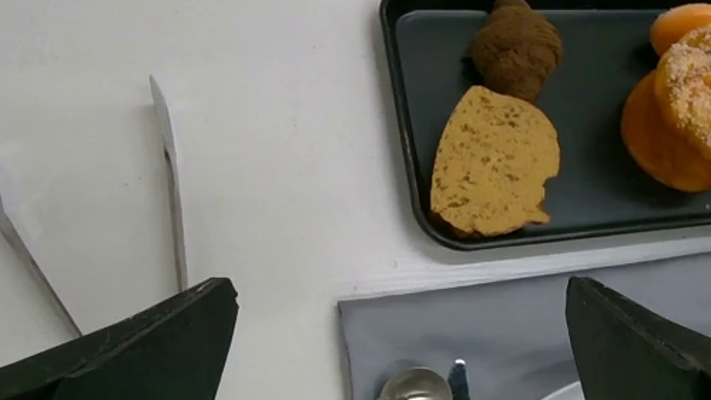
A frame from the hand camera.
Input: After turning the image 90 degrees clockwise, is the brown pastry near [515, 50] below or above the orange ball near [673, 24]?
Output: above
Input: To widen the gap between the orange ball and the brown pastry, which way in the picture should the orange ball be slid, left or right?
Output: right
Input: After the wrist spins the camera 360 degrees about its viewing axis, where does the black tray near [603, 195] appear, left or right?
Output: right
